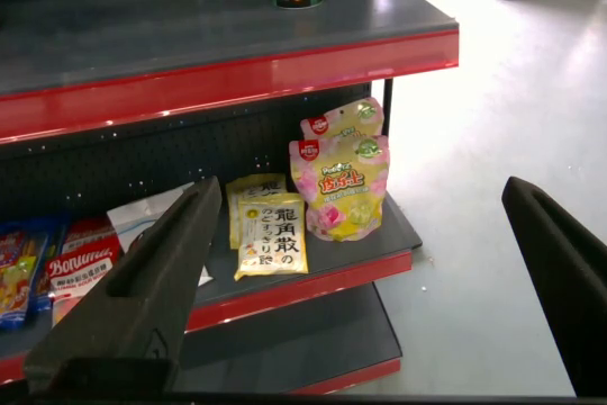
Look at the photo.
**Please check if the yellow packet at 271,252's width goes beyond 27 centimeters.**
no

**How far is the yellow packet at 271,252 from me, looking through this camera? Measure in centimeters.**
69.3 centimeters

